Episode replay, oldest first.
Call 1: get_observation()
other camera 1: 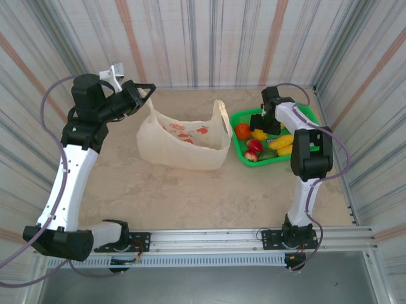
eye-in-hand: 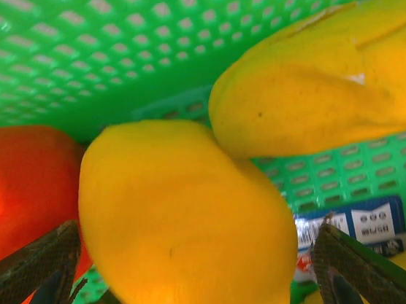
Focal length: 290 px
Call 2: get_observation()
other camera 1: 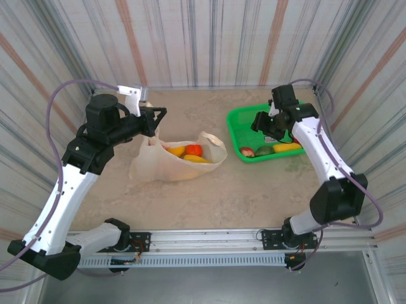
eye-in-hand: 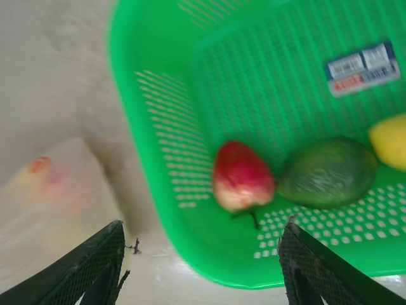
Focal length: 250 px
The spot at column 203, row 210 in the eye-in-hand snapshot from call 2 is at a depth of 23.3 centimeters.
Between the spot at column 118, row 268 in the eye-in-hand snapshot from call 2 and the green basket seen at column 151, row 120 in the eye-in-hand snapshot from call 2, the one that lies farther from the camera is the green basket seen at column 151, row 120 in the eye-in-hand snapshot from call 2.
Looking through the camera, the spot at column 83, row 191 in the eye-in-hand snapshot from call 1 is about 8.9 centimeters away.
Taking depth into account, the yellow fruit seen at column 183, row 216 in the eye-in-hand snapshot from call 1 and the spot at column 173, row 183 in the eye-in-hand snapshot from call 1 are 1.0 centimeters apart.
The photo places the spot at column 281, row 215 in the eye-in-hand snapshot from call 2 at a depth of 22.8 centimeters.
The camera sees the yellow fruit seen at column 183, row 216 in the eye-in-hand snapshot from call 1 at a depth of 8.1 centimeters.
